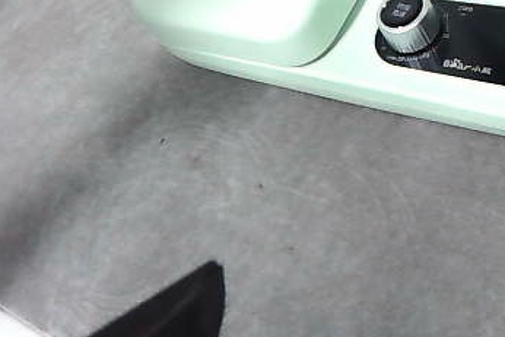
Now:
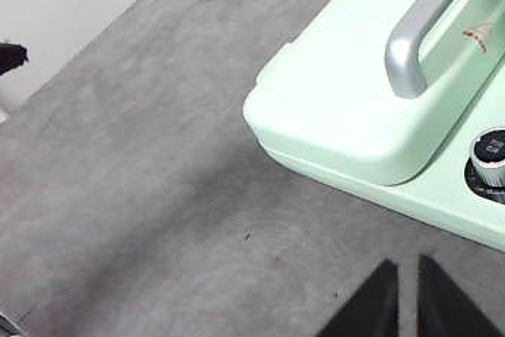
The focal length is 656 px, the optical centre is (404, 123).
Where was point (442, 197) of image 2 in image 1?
[355, 71]
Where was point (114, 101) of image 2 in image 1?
[1, 20]
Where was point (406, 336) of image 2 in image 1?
[334, 215]
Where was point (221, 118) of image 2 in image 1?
[117, 24]
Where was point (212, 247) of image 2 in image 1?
[127, 156]
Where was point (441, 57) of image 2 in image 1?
out of view
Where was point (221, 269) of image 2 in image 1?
[139, 177]
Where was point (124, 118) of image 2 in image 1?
[14, 37]
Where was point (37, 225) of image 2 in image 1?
out of view
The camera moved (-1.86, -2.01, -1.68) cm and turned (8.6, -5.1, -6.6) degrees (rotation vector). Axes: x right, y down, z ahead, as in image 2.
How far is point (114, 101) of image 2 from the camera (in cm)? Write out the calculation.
Same point in image 1: (1, 20)
Lens distortion: small
Without the rotation = (1, 20) rotated by (-8.6, 5.1, 6.6) degrees = (91, 82)
Parallax in x = 91 − 114 = -23 px
Pixels from centre = 91 − 404 = -313 px
Depth = (focal length × move right − pixels from centre × move ahead) / parallax = (656 × (-1.86) − (-313) × (-1.68)) / (-23) = (-1220.16 − 525.84) / (-23) = -1746 / (-23) = 75.9 cm
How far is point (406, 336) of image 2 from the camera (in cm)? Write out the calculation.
Same point in image 1: (334, 215)
Lens distortion: small
Without the rotation = (334, 215) rotated by (-8.6, 5.1, 6.6) degrees = (375, 312)
Parallax in x = 375 − 406 = -31 px
Pixels from centre = 375 − 404 = -29 px
Depth = (focal length × move right − pixels from centre × move ahead) / parallax = (656 × (-1.86) − (-29) × (-1.68)) / (-31) = (-1220.16 − 48.72) / (-31) = -1268.88 / (-31) = 40.9 cm
